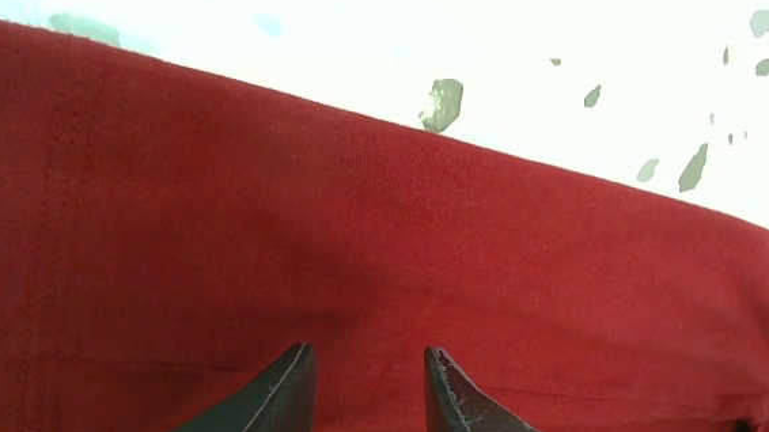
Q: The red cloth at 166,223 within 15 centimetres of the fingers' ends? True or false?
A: True.
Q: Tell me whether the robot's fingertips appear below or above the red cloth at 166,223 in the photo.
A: Below.
